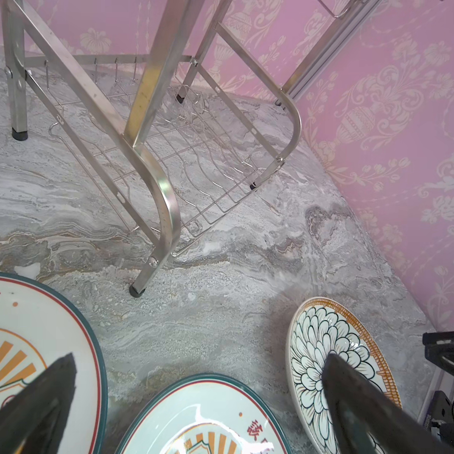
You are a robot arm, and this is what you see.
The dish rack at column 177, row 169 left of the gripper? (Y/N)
Y

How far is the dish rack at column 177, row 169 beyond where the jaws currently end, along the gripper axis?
356 mm

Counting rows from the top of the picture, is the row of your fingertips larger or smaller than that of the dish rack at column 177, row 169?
larger

